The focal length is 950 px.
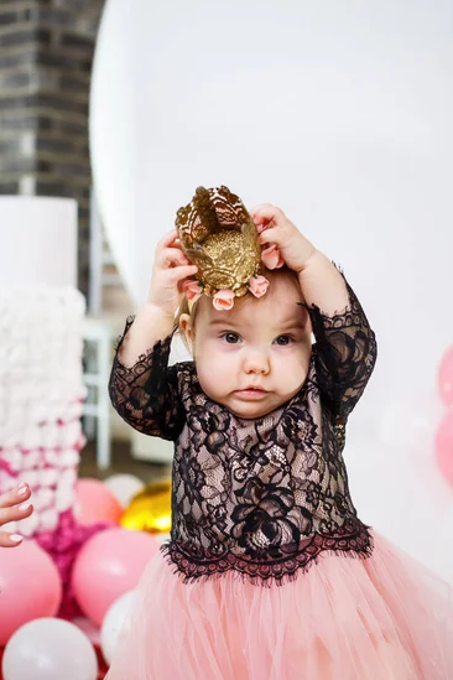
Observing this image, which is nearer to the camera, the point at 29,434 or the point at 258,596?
the point at 258,596

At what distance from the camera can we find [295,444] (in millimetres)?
1494

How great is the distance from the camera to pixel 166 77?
3789 millimetres

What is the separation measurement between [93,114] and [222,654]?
3177mm

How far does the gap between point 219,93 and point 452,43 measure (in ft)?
3.05

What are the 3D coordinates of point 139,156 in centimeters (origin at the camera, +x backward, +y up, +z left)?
(-392, 76, 36)

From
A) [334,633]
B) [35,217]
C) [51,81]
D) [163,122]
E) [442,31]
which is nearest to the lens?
[334,633]

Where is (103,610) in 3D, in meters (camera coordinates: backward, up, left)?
(-2.52, -0.72, 0.33)

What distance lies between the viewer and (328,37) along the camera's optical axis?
3.34 metres

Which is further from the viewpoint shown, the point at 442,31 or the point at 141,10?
the point at 141,10

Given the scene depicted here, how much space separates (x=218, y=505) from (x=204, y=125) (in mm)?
2459

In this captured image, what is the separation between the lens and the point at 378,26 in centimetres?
323

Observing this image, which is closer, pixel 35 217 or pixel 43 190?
pixel 35 217

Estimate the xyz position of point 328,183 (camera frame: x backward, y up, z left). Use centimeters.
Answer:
(-334, 55, -36)

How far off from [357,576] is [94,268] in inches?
171

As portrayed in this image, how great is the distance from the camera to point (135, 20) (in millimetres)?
3875

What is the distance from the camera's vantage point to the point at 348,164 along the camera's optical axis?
3299 millimetres

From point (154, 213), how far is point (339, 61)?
100 cm

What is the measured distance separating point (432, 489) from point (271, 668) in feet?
3.82

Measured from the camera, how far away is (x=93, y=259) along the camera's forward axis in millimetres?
5604

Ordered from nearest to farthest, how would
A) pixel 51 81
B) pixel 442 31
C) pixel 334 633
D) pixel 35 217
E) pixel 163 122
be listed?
1. pixel 334 633
2. pixel 35 217
3. pixel 442 31
4. pixel 163 122
5. pixel 51 81

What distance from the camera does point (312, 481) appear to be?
58.1 inches

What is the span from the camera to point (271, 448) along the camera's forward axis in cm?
149
